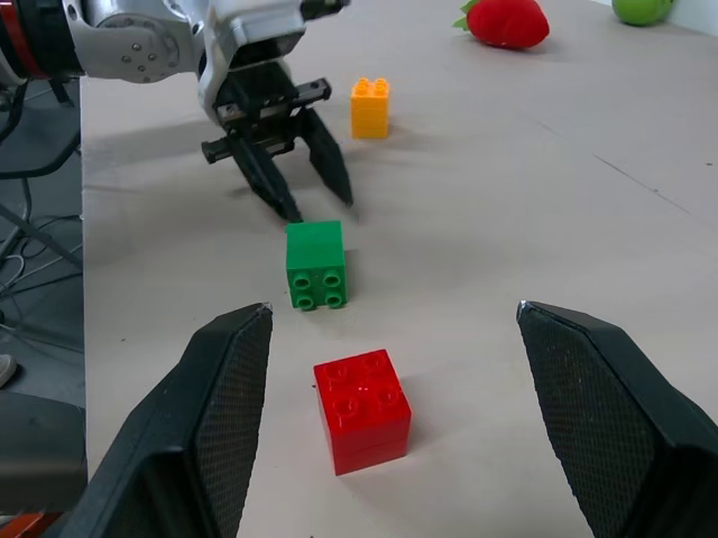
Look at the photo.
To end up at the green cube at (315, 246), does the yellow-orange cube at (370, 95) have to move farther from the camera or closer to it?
Closer.
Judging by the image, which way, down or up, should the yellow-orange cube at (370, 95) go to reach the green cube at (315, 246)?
Down.
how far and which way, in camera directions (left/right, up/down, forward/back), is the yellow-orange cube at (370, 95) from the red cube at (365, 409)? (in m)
0.011 m to the right, 0.197 m up, 0.200 m forward.
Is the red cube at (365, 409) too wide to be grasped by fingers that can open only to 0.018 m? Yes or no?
Yes.
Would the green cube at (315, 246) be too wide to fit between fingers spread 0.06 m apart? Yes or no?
No.
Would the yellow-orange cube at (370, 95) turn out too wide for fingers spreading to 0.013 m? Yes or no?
Yes.
